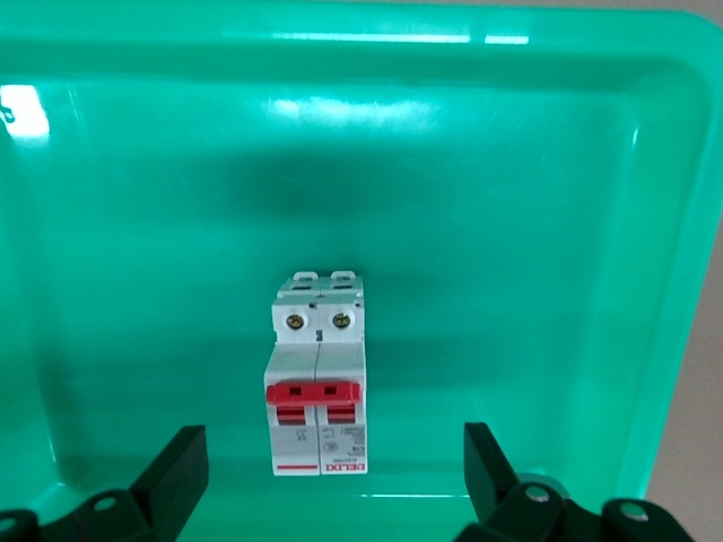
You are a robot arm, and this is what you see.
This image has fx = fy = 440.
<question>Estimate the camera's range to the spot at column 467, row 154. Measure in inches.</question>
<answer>Somewhere near 7.5 in.</answer>
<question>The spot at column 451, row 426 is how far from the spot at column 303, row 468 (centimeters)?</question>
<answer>About 10.1 cm, straight-line.</answer>
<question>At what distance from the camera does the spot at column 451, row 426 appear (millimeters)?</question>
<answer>Around 234 mm.</answer>
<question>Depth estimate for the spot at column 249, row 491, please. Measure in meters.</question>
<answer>Somewhere near 0.244 m.</answer>
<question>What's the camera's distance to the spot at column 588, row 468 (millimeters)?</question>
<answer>Its depth is about 230 mm.</answer>
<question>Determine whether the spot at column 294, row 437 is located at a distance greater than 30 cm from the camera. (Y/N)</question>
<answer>N</answer>
